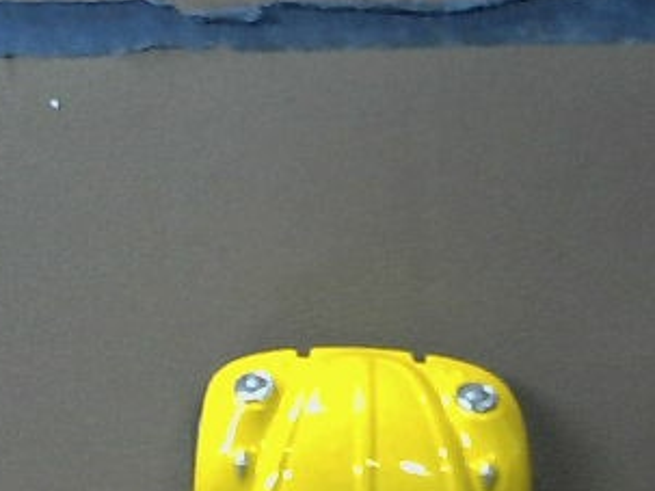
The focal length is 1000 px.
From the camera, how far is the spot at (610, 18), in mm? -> 158
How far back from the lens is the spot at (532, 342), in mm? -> 161
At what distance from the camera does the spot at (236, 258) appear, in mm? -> 162
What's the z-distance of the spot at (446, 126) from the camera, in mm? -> 160
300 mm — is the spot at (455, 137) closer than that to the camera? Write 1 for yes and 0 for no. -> 1
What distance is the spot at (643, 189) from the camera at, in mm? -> 160
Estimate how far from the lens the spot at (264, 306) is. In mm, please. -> 162
